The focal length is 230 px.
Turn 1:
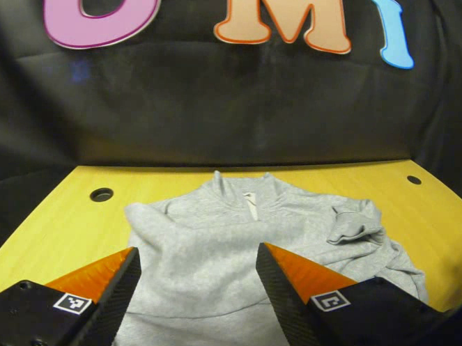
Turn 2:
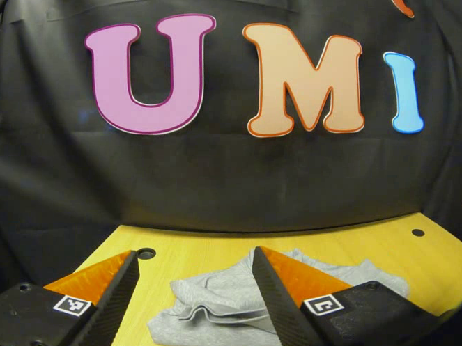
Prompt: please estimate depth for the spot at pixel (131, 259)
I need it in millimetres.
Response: 119 mm.

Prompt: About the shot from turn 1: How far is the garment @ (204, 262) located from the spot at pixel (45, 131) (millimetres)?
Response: 516 mm.

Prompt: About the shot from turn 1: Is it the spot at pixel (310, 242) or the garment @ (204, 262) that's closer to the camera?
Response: The garment @ (204, 262).

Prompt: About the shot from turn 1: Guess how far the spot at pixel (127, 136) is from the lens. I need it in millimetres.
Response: 469 mm.

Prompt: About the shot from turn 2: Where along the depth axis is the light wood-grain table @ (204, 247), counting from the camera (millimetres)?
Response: 608 mm.

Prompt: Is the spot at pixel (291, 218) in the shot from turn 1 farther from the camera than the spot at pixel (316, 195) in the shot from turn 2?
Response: No.

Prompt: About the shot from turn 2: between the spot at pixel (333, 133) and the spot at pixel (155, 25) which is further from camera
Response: The spot at pixel (333, 133).

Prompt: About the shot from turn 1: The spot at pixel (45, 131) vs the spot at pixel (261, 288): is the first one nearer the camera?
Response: No.

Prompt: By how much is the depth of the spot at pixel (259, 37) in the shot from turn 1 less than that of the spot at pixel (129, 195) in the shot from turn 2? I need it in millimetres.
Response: 208 mm.

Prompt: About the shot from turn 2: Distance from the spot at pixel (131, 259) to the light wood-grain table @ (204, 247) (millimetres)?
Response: 523 mm.

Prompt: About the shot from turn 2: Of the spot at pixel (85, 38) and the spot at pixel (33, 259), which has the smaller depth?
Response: The spot at pixel (85, 38).

